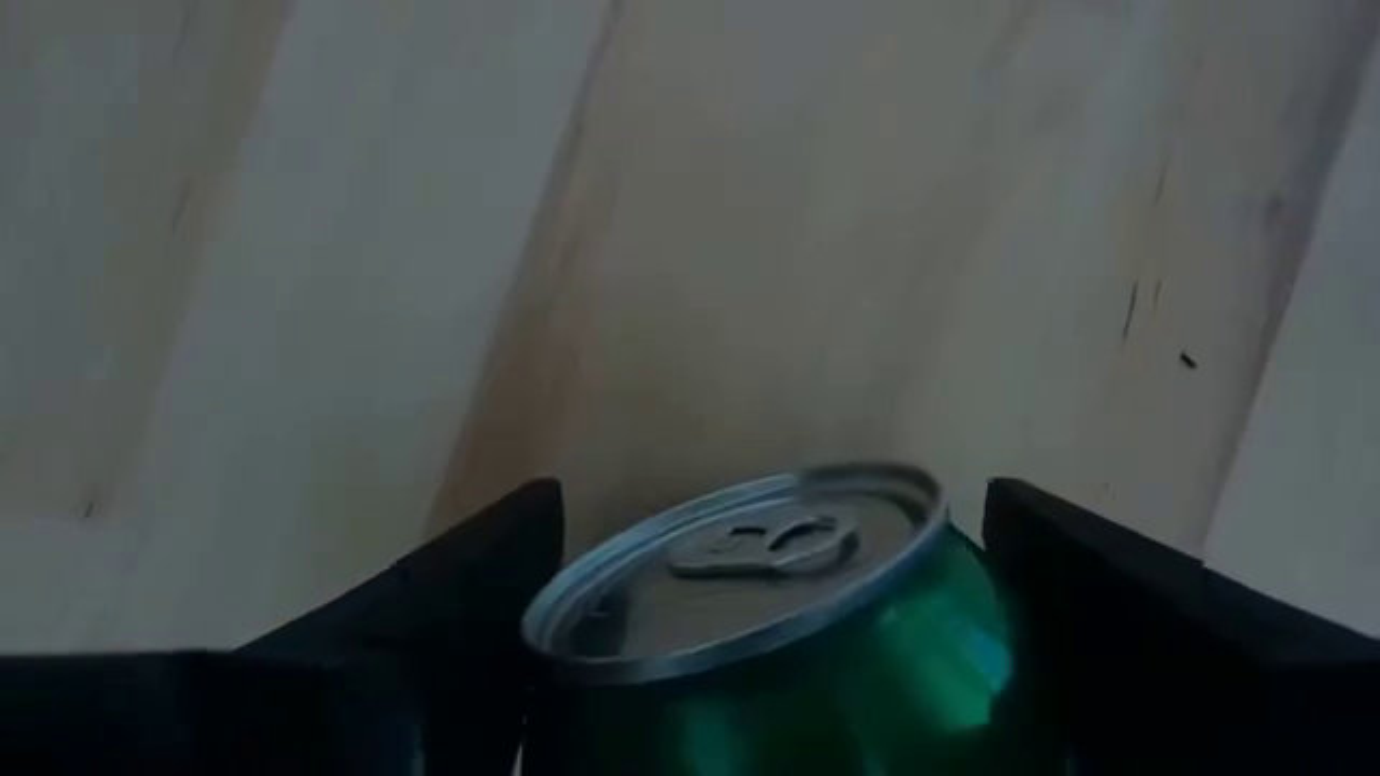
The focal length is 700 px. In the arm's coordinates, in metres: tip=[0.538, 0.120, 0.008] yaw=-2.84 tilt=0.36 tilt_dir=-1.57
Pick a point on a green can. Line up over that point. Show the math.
Green can: at (773, 636)
Spot straight below the gripper: (764, 511)
Error right in the picture ≈ -0.006 m
Error up in the picture ≈ -0.008 m
Picture right, in the arm's axes = (cos(yaw), sin(yaw)) = (cos(-2.84), sin(-2.84)) = (-0.955, -0.297)
Picture up, in the arm's axes = (-sin(yaw), cos(yaw)) = (0.297, -0.955)
Move = error right × picture right + error up × picture up = -0.006 × (-0.955, -0.297) + (-0.008) × (0.297, -0.955) = (0.003, 0.009) m
Goal = tip + move = (0.538, 0.120) + (0.003, 0.009) = (0.541, 0.129) m
Length of the move = √(0.003² + 0.009²) = 0.009 m
Already lined up (within 0.02 m)? 0.009 < 0.02, so yes
